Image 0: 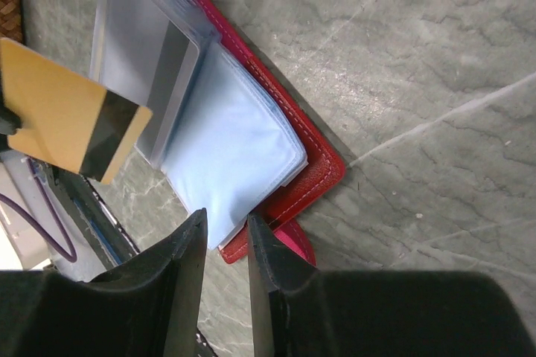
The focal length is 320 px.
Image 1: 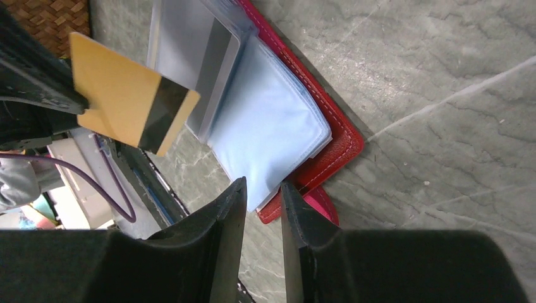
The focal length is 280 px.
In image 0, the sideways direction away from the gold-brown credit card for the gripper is right.
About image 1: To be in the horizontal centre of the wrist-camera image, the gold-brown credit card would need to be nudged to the right.
